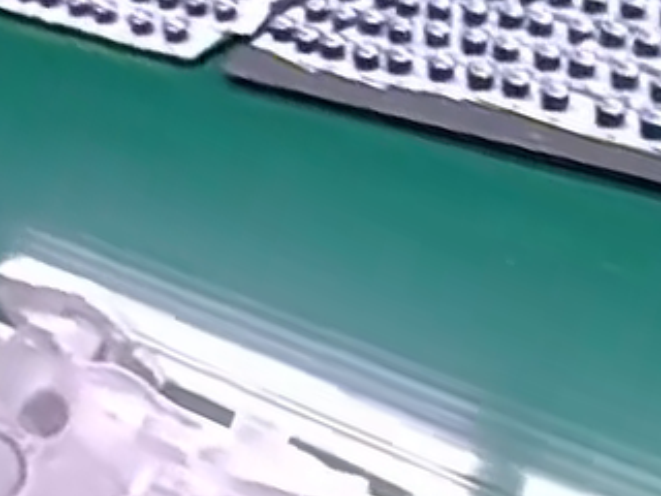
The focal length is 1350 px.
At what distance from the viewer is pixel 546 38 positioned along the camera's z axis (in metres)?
0.98

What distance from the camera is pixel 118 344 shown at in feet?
2.31

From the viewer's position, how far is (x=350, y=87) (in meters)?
0.96

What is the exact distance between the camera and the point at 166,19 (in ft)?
3.58

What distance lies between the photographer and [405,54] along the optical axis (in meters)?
0.98

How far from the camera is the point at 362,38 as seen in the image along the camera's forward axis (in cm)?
101.4

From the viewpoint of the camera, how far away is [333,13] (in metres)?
1.06

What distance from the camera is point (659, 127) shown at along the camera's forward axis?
0.87 metres

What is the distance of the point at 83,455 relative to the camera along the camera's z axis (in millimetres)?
611
